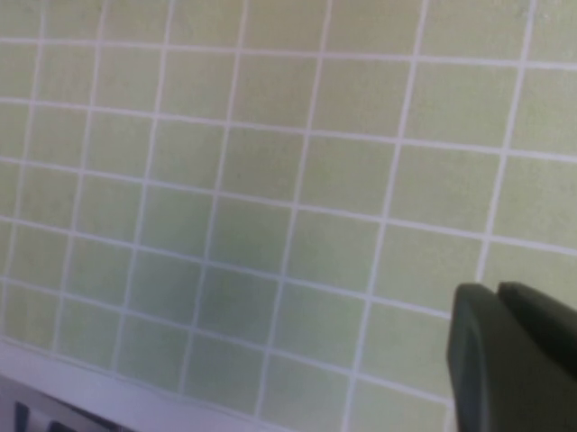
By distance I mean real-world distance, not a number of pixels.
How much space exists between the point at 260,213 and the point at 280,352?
0.078m

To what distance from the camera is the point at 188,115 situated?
0.322 metres

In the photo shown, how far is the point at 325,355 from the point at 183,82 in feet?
0.579

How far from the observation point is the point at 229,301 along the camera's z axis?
1.030ft

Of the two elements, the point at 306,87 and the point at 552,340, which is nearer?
the point at 552,340

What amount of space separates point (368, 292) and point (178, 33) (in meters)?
0.187

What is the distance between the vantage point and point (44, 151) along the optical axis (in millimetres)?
355

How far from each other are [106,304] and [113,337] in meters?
0.021

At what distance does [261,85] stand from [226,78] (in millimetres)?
22

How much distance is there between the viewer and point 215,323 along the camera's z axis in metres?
0.317

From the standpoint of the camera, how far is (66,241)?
352 millimetres

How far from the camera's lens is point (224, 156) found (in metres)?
0.314

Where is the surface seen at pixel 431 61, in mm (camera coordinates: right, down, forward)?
(72, -83, 274)

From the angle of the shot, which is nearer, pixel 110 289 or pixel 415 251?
pixel 415 251

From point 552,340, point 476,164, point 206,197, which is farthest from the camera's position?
point 206,197

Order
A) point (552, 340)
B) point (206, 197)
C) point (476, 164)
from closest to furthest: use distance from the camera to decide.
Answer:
point (552, 340)
point (476, 164)
point (206, 197)

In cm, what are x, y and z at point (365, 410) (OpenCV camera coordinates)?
(4.1, 9.5, 28.4)

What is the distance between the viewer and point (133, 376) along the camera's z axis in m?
0.337

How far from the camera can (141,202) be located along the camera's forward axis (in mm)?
332

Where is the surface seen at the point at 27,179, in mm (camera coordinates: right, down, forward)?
(-169, -32, 360)

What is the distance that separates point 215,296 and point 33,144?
6.34 inches

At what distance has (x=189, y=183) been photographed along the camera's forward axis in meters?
0.322
